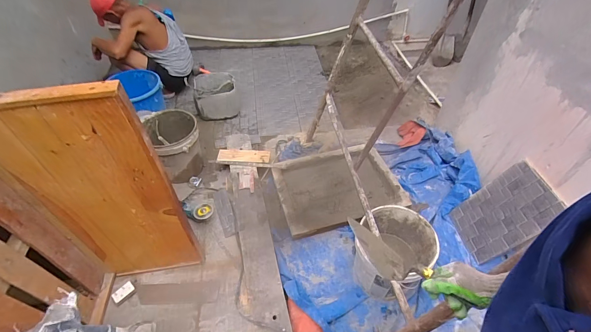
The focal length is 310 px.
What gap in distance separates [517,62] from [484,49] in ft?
0.722

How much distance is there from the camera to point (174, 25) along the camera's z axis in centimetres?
230.6

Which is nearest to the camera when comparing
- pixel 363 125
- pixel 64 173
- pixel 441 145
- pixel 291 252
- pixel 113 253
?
pixel 64 173

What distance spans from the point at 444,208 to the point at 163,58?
6.753 feet

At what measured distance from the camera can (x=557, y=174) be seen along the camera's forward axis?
1199 millimetres

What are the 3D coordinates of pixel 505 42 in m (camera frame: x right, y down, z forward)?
(0.969, -0.571, 1.412)

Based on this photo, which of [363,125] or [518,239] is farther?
[363,125]

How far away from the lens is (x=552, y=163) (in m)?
1.223

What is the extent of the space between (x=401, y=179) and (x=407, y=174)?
0.252 feet

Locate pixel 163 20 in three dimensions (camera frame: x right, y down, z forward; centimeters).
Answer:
(-94.8, -104.0, 219.1)

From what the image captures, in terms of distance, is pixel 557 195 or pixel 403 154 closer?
pixel 557 195

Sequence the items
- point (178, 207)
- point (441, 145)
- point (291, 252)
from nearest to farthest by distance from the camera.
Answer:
point (178, 207) → point (291, 252) → point (441, 145)

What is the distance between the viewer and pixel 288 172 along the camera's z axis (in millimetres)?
1771

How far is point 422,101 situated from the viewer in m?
2.437

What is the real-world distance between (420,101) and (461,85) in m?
0.765

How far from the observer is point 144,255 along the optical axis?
1325 mm

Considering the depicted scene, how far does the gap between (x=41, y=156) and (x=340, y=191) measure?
129.9 centimetres

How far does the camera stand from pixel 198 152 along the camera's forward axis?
1749mm

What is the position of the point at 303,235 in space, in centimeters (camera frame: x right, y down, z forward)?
(3.8, 34.6, 153.1)

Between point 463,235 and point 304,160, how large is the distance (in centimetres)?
92.5

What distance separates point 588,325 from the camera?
0.185 metres

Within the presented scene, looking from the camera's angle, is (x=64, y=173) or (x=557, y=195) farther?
(x=557, y=195)

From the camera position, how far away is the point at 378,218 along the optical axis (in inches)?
52.75
